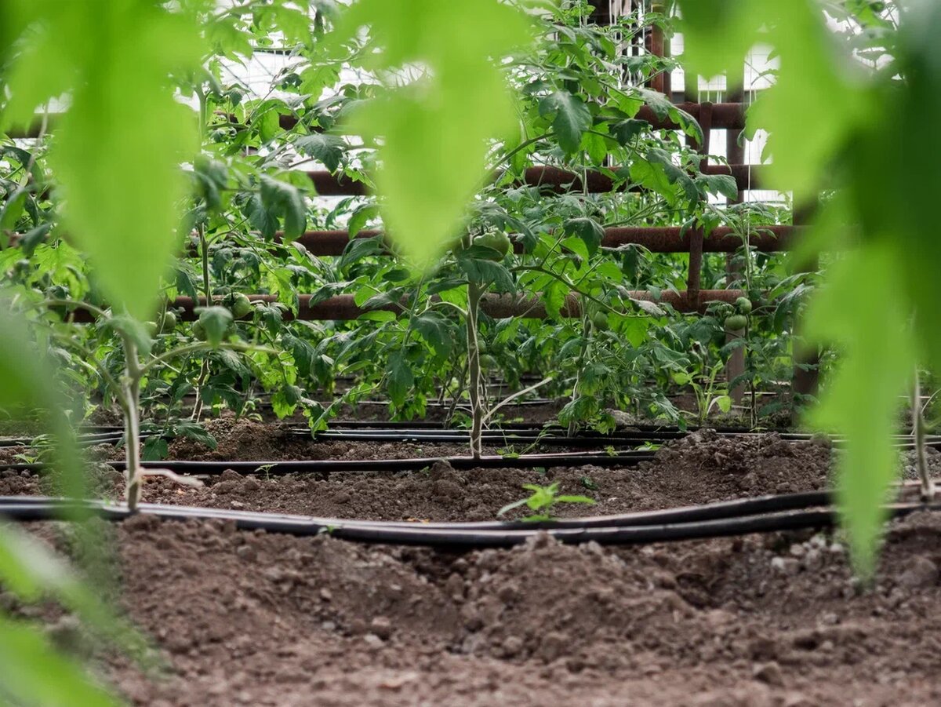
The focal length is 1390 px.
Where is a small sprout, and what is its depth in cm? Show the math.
Position in the image: (543, 502)
Edge pixels: (497, 512), (594, 499)
Span in pixels = sqrt((594 - 497)^2 + (512 - 499)^2) = 98 px
Physical span: about 15.3 cm
Depth = focal length * physical span / span in pixels = 1390 * 15.3 / 98 = 217.0 cm
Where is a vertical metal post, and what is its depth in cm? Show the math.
Position in the image: (731, 267)
Edge pixels: (731, 77), (734, 402)
Span in pixels = sqrt((734 - 731)^2 + (402 - 77)^2) = 325 px
Physical span: about 102.4 cm
Depth = focal length * physical span / span in pixels = 1390 * 102.4 / 325 = 438.0 cm
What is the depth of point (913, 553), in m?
2.01
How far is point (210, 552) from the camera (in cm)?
206.5
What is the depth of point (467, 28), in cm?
115.5
